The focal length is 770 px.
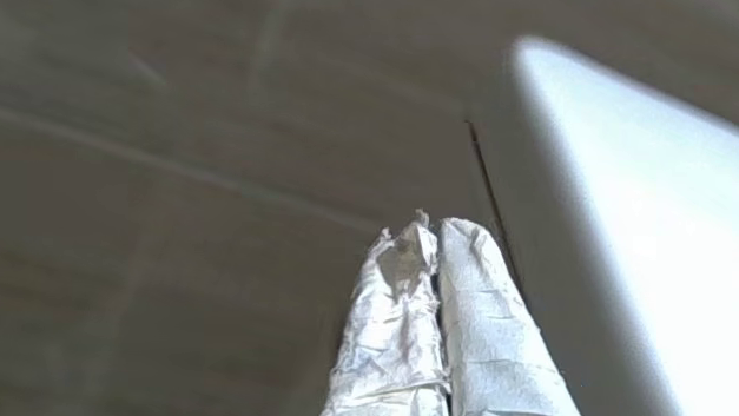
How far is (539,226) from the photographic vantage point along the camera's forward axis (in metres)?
0.194

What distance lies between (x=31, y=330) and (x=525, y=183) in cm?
36.9

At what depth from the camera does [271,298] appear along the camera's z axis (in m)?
0.463

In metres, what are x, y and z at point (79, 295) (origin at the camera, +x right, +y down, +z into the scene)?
(-0.173, 0.053, 0.449)

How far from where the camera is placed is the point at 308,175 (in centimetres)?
41.0

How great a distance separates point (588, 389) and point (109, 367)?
0.400m

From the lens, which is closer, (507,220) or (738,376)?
(738,376)

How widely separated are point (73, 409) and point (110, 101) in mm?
253

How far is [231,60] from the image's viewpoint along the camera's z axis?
365 millimetres

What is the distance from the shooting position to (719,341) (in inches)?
6.71

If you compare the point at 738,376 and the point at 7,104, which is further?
the point at 7,104

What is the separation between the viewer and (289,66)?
1.212 ft

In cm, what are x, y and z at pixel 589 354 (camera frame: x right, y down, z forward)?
(4.7, 3.2, 16.2)

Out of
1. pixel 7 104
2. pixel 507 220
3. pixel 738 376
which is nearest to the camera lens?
pixel 738 376

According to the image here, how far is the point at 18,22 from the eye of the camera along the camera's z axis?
34.5cm

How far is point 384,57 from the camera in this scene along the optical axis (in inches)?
14.68

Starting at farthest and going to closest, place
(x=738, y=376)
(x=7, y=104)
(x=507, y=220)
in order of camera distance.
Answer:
1. (x=7, y=104)
2. (x=507, y=220)
3. (x=738, y=376)

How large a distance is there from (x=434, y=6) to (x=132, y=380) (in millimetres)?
313

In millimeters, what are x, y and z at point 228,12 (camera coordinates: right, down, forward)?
(-63, -86, 351)

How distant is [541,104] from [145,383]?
37.3 centimetres

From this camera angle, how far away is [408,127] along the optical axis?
39.9cm

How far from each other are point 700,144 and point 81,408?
0.432m

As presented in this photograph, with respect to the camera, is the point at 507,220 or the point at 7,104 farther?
the point at 7,104
